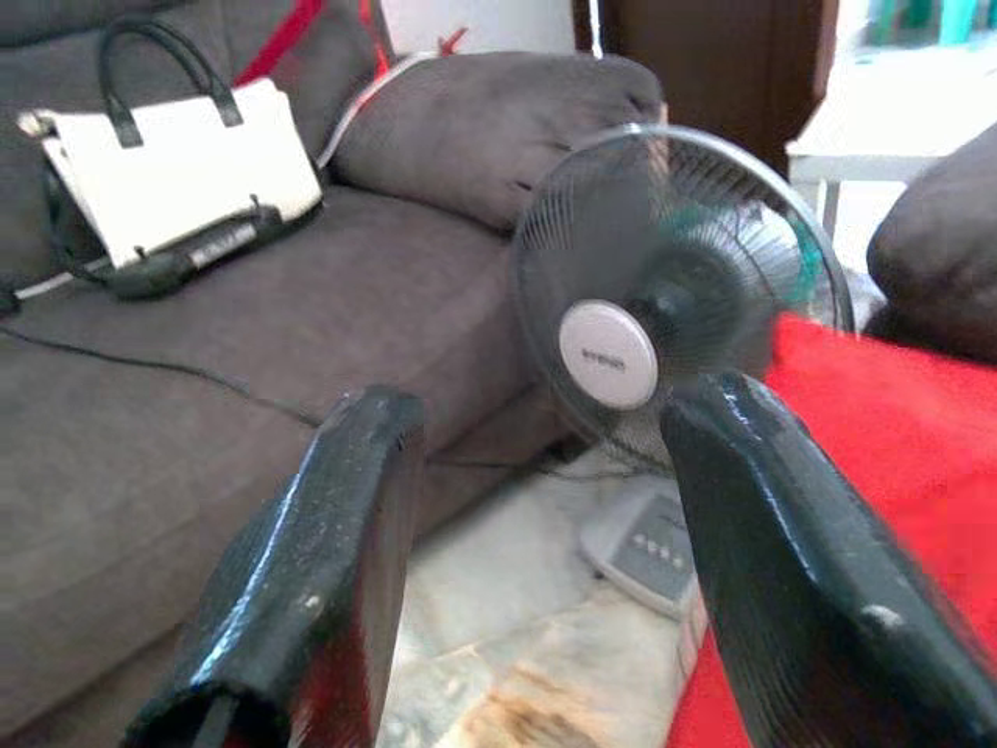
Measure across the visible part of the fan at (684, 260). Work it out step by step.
Actual size ≈ 26.6 cm
Endpoints: (542, 367), (786, 185)
Size in pixels = √((786 - 542)² + (367 - 185)²) = 304 px
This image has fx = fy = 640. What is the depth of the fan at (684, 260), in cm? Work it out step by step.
Distance = focal length · actual size / size in pixels = 640 · 26.6 / 304 = 56.0 cm
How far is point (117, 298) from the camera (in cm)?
70.3
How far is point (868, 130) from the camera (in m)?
1.013
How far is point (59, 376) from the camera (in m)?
0.603
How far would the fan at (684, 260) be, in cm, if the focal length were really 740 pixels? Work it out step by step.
Distance = focal length · actual size / size in pixels = 740 · 26.6 / 304 = 64.8 cm
